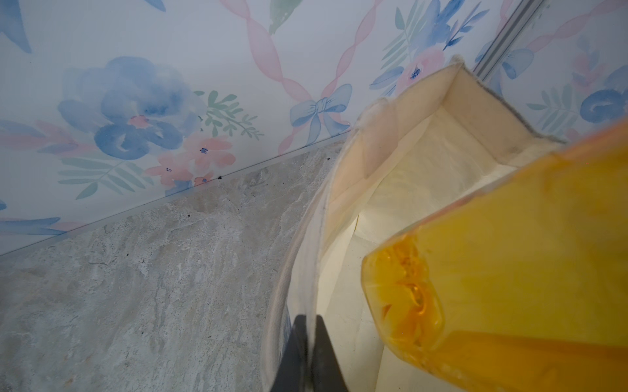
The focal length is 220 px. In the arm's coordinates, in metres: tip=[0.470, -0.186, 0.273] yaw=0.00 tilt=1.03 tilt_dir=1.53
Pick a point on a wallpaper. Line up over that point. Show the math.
Wallpaper: at (153, 95)
Spot straight below the gripper: (297, 339)
Offset right in the image ≈ -0.202 m
Offset up in the image ≈ 0.258 m
Image right, in the arm's axes = (cos(yaw), sin(yaw)) = (cos(0.00), sin(0.00)) = (1.000, 0.000)
Image up, in the arm's axes = (-sin(yaw), cos(yaw)) = (0.000, 1.000)
Move = offset right · image right + offset up · image up = -0.202 · (1.000, 0.000) + 0.258 · (0.000, 1.000) = (-0.202, 0.258) m
New position = tip + move = (0.470, -0.186) + (-0.202, 0.258) = (0.268, 0.072) m
Distance to move = √((-0.202)² + 0.258²) = 0.328 m
Lined up before the move (within 0.02 m)? 0.328 ≥ 0.02, so no
